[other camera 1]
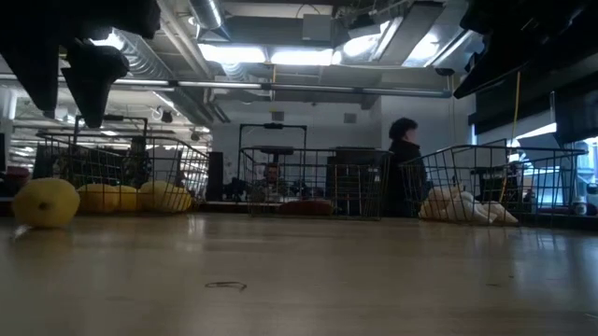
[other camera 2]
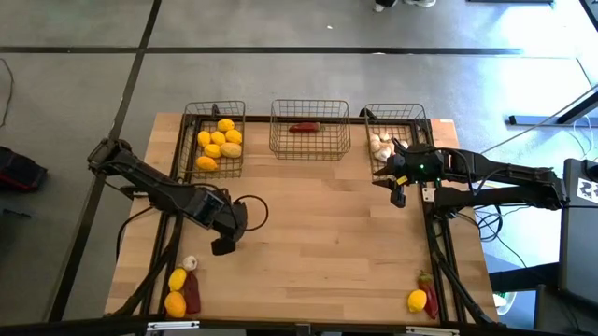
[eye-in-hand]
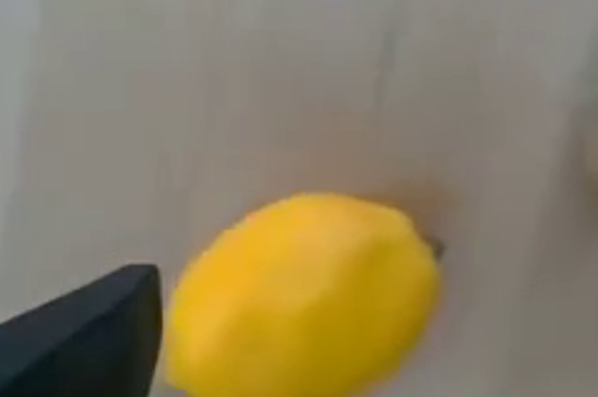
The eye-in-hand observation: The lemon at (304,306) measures 6.4 centimetres across.
